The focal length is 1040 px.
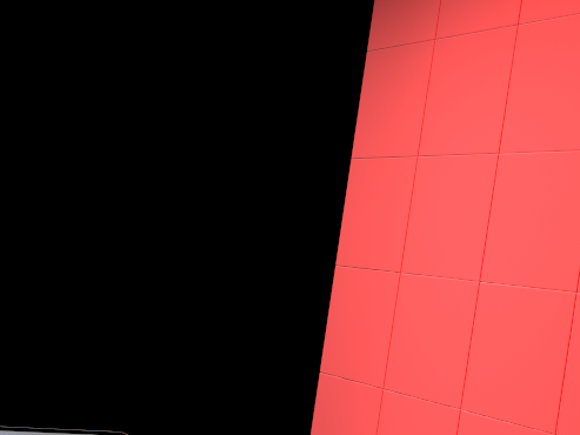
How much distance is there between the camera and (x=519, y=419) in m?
3.68

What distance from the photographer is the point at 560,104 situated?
3781 mm

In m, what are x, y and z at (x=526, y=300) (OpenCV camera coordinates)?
(0.86, 0.30, 3.75)

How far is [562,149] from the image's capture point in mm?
3731

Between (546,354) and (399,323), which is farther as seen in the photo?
(399,323)

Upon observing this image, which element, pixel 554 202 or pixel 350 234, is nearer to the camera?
pixel 554 202

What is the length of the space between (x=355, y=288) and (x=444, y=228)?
2.03ft

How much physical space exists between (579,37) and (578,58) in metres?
0.08

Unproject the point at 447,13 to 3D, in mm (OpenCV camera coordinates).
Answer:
(663, -852, 4429)

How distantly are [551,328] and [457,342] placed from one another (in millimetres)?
495

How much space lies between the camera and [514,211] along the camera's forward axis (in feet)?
12.8

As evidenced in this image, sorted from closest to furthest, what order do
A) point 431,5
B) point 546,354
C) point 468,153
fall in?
point 546,354, point 468,153, point 431,5

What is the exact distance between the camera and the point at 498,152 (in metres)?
4.02

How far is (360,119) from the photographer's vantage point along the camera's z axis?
4847mm

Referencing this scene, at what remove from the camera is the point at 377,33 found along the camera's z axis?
4.85 meters

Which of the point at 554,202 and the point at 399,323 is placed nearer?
the point at 554,202

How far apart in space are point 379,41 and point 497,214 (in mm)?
1222

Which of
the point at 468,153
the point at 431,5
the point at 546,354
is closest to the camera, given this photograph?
the point at 546,354

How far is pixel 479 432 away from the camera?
12.6 ft

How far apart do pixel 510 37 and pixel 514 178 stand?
0.57 meters

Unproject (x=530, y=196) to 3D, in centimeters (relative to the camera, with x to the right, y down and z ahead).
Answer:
(89, -8, 383)

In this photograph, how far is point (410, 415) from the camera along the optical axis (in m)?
4.20

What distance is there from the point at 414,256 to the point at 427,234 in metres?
0.12
